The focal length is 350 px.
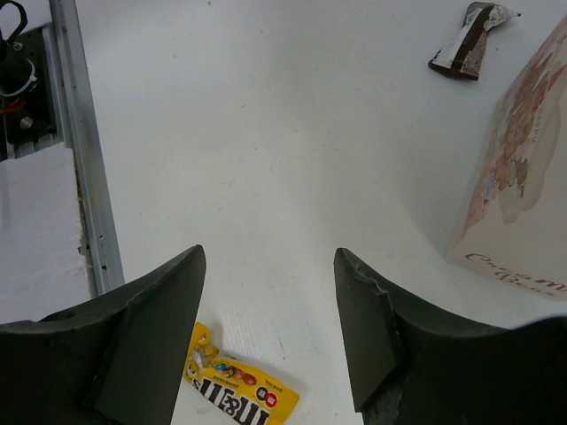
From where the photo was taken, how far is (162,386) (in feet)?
0.325

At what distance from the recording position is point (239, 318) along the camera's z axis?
0.379 meters

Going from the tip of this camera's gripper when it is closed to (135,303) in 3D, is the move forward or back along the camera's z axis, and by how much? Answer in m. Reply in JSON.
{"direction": "back", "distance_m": 0.064}

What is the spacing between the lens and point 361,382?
3.99 inches

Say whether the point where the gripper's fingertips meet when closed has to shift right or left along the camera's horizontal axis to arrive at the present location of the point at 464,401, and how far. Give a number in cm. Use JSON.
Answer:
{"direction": "right", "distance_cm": 3.3}

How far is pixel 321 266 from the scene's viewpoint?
15.11 inches

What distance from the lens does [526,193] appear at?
218 millimetres

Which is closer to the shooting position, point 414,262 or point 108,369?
point 108,369

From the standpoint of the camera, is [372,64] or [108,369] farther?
[372,64]

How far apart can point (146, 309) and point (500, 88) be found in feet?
1.574

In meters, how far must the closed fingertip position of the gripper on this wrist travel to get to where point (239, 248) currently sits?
0.258

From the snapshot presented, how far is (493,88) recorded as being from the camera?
0.418m

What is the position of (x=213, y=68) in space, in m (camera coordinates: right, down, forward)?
(-0.100, -0.210, 0.486)

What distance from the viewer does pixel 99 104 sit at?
496 mm

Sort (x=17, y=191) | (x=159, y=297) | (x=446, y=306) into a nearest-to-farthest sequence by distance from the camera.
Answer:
(x=159, y=297) < (x=446, y=306) < (x=17, y=191)

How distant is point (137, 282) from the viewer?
103 millimetres

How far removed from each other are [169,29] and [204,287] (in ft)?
1.291

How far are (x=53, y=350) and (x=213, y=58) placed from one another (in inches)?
20.01

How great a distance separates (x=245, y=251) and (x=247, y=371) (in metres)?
0.129

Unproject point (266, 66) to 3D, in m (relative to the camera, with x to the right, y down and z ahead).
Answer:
(-0.024, -0.207, 0.475)

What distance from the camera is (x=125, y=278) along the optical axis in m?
0.412

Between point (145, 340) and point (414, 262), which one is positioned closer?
point (145, 340)

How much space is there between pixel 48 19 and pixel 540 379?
2.474 ft

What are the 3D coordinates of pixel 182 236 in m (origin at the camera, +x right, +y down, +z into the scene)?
(-0.121, 0.023, 0.417)

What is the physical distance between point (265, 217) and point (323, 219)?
68mm

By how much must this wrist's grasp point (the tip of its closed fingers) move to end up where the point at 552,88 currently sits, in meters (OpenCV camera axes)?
(0.177, -0.098, 0.068)

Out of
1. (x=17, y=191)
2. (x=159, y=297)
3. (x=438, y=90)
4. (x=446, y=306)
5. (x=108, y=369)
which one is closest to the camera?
(x=108, y=369)
